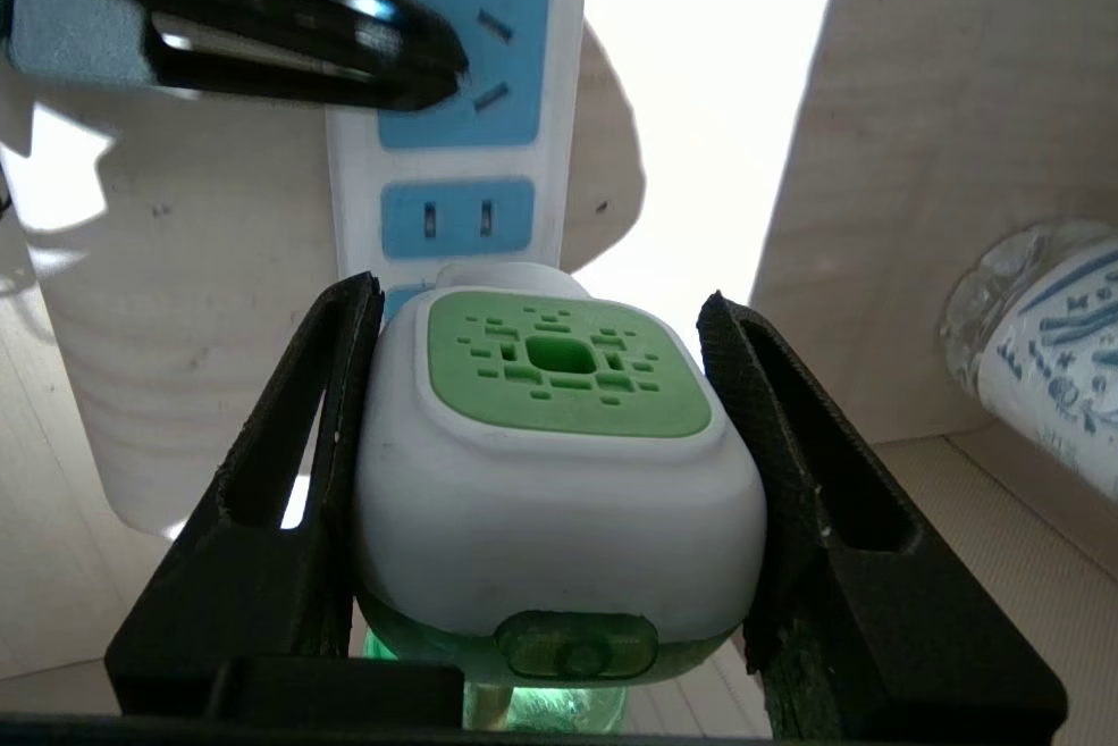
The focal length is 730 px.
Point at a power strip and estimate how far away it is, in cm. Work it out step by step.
Pixel: (450, 174)
Edge pixels: (328, 124), (572, 124)
Size in pixels = 572 − 328 = 244 px
True size ≈ 6.0 cm
Distance from the camera = focal length × true size / size in pixels = 730 × 6.0 / 244 = 18.0 cm
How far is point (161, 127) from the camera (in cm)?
16.6
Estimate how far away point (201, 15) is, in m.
0.126
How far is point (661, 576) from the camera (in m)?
0.072
